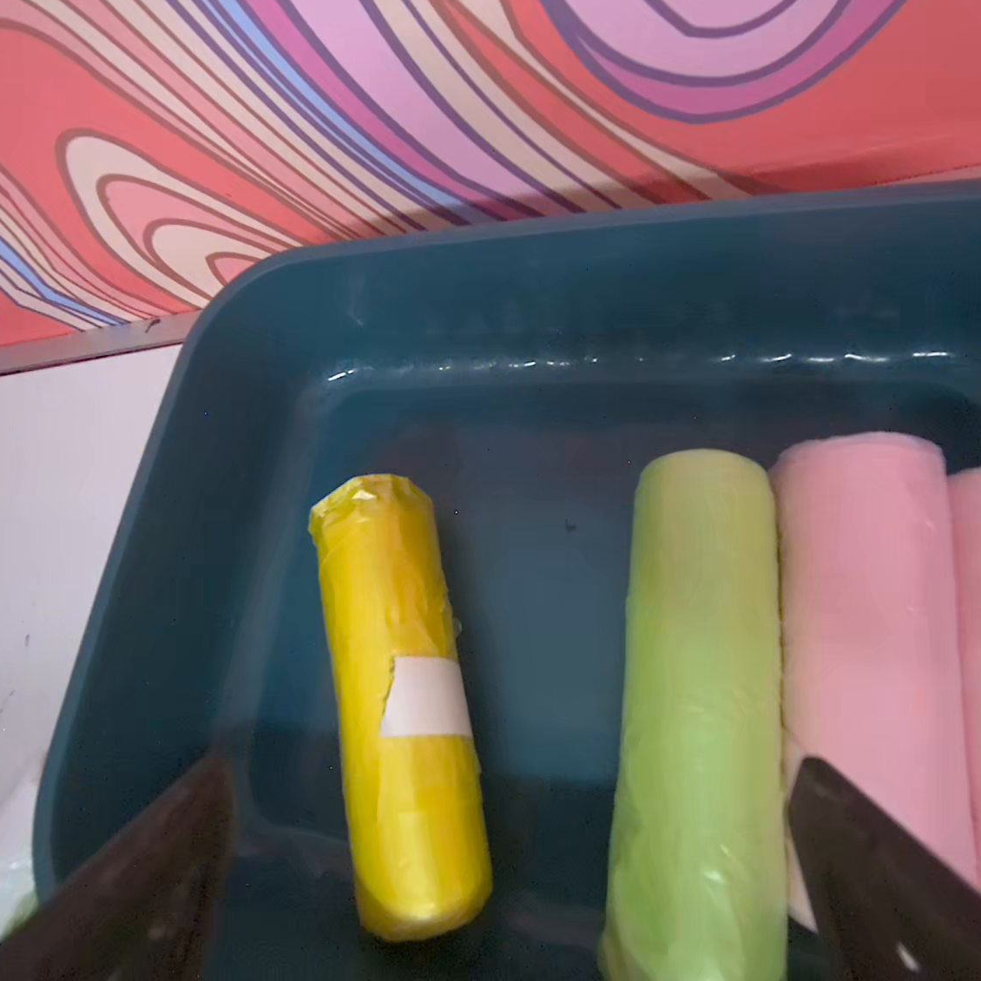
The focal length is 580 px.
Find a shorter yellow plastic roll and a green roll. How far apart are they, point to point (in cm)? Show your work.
Shorter yellow plastic roll: pixel (412, 769), depth ≈ 19.8 cm
Green roll: pixel (696, 863), depth ≈ 16.3 cm
Difference in the image plane ≈ 8.6 cm
Depth difference = 19.8 − 16.3 = 3.5 cm
Distance = √(difference in the image plane² + depth difference²) = √(8.6² + 3.5²) = 9.3 cm
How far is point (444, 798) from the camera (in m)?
0.197
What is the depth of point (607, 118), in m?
0.278
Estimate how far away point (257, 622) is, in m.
0.280
